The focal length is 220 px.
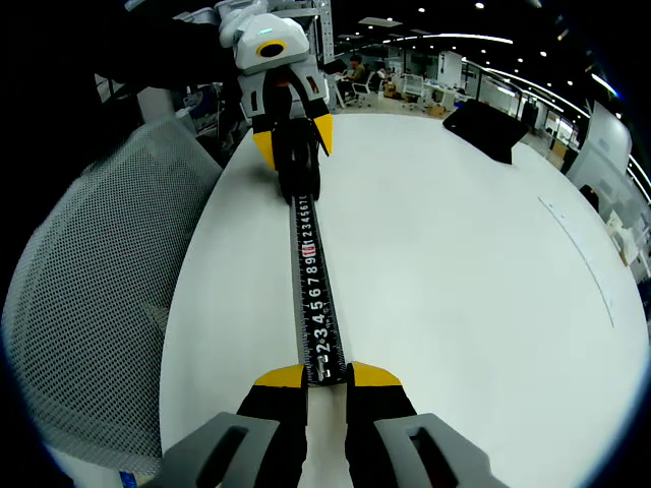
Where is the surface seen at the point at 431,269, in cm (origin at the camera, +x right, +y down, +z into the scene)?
(9.0, 1.0, 17.0)

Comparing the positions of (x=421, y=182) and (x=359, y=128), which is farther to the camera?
(x=359, y=128)

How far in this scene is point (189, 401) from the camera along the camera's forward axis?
108 mm

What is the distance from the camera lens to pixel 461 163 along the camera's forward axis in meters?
0.29

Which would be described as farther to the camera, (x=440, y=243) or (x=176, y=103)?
(x=176, y=103)

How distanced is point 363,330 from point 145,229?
25.9cm

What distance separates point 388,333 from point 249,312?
10.4 cm

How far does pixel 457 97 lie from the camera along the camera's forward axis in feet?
9.30

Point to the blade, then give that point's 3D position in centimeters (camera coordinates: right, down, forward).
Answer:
[310,286], at (-1.2, 2.0, 15.6)

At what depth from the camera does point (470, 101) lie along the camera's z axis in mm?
383

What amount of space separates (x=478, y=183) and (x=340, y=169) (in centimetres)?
21.5

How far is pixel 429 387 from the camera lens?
0.370 ft

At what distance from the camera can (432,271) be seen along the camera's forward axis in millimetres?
169

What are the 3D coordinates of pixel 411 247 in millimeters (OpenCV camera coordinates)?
(77, -10, 187)

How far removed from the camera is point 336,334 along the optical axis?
13.1 centimetres

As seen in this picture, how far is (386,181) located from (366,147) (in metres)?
0.11

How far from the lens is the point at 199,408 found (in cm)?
10.6

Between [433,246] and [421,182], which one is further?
[421,182]
